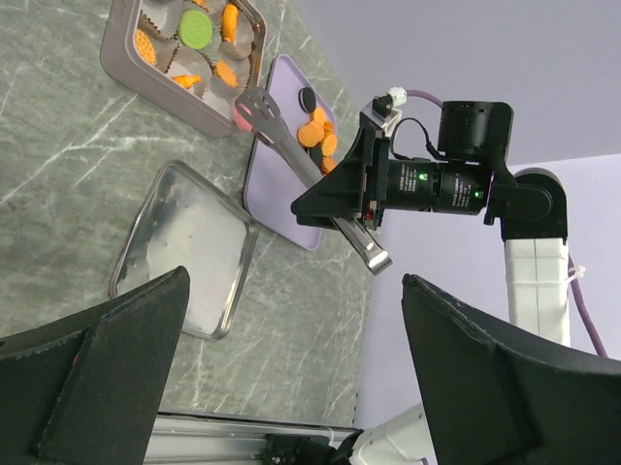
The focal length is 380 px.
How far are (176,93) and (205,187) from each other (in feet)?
0.421

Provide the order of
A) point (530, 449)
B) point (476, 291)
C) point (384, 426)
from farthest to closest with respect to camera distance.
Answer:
point (476, 291), point (384, 426), point (530, 449)

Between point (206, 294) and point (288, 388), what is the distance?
0.858 ft

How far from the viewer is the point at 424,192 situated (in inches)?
15.91

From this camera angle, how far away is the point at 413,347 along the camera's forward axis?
13.2cm

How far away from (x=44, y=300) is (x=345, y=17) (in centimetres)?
67.7

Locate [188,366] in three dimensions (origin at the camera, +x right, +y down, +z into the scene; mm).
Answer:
(-152, 166, 477)

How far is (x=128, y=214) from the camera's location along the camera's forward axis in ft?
1.358

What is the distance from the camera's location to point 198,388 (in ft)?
1.605

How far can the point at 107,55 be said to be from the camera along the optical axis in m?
0.386

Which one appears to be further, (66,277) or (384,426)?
(384,426)

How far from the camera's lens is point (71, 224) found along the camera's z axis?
36.3 centimetres

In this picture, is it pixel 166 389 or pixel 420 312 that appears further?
pixel 166 389

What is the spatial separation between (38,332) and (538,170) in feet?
1.380

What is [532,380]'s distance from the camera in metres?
0.063

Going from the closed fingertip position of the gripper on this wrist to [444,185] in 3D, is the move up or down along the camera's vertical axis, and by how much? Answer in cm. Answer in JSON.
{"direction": "up", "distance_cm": 7.0}

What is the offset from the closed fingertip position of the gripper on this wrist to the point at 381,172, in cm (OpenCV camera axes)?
(8.2, -8.3, 25.0)

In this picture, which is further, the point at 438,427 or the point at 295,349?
the point at 295,349

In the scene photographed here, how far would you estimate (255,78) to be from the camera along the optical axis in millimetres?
530

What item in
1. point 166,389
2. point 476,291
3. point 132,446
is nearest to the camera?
point 132,446

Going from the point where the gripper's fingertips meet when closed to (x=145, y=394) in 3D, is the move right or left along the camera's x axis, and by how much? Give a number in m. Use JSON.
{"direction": "left", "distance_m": 0.043}

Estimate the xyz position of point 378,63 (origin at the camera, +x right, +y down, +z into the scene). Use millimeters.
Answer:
(147, -361, 794)

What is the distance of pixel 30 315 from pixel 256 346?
0.321m

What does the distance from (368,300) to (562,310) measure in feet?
1.951

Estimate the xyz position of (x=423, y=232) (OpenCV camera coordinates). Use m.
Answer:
(0.317, -0.008, 1.051)

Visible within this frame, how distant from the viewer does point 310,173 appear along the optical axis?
0.452 meters

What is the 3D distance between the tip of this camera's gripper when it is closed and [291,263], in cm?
52.8
